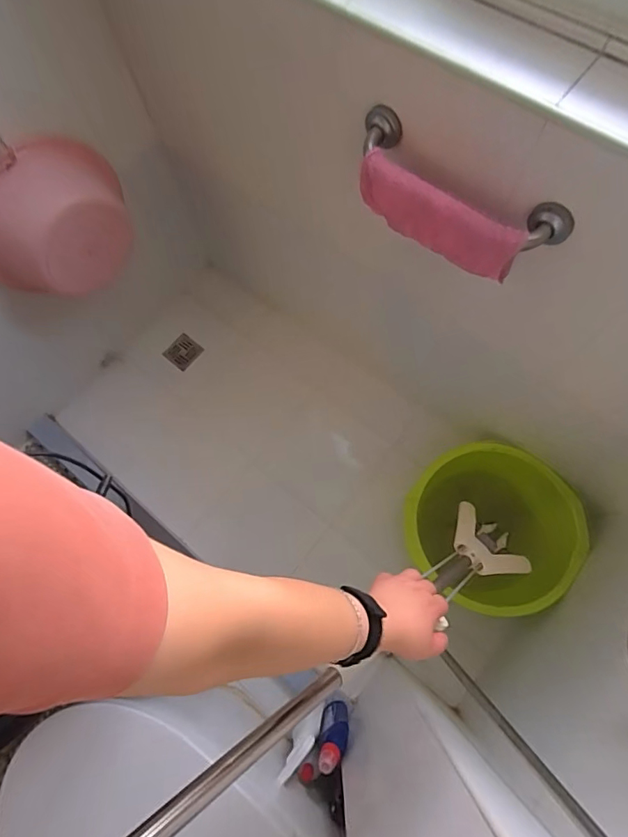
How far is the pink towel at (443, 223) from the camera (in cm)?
65.2
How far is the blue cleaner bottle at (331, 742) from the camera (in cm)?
98.5
